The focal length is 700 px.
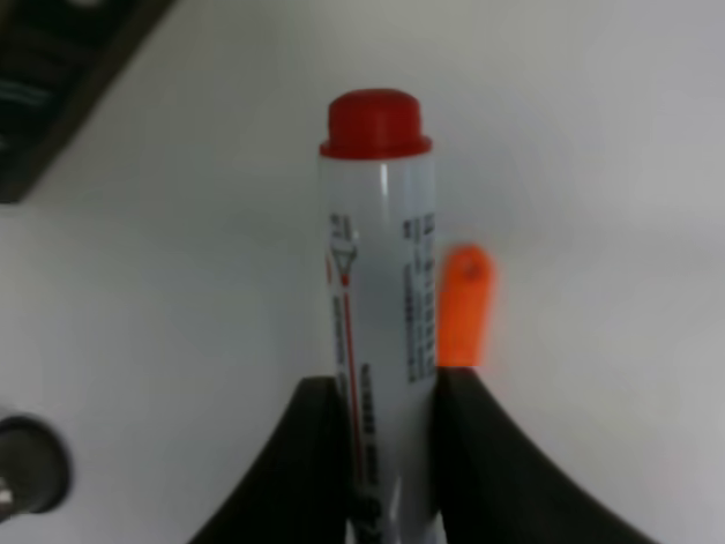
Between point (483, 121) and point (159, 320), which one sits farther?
point (159, 320)

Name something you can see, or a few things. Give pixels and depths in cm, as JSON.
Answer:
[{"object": "pen", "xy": [375, 287], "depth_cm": 9.5}, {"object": "orange handle", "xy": [465, 306], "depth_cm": 19.7}]

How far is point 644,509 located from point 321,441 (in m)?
0.141

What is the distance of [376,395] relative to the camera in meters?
0.101

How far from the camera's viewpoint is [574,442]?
0.653 ft

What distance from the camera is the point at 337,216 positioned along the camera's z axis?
9.5cm

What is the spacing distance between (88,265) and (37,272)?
1.8cm

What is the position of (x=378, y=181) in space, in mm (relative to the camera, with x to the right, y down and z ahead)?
(2, -12, 91)

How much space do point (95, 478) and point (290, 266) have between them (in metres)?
0.095

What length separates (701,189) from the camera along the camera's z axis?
188mm

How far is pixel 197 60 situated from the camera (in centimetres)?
21.3

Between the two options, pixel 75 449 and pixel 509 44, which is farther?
pixel 75 449

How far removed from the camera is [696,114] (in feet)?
0.615

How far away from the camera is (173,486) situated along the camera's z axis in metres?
0.223

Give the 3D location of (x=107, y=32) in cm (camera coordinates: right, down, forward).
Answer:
(-7.1, -6.6, 19.8)

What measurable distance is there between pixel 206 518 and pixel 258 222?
3.71 inches

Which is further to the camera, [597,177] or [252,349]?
[252,349]

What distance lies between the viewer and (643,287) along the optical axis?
0.632ft
